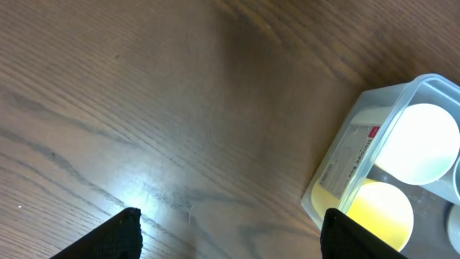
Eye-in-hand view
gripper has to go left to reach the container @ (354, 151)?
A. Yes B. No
B.
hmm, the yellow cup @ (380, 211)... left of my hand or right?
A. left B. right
B.
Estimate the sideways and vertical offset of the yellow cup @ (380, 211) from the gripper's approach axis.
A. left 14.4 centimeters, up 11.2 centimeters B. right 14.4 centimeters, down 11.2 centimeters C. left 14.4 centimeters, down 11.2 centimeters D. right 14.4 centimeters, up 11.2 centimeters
B.
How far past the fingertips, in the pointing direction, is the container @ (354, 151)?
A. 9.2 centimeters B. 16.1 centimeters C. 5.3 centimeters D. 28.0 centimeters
B.
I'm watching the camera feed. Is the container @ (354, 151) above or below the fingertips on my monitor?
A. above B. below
A.
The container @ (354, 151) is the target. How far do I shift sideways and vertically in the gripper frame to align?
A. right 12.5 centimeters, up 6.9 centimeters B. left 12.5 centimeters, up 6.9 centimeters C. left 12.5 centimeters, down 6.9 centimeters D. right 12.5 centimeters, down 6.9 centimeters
D.
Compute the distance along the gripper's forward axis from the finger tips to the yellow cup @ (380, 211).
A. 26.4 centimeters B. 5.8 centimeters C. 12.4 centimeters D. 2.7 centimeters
C.
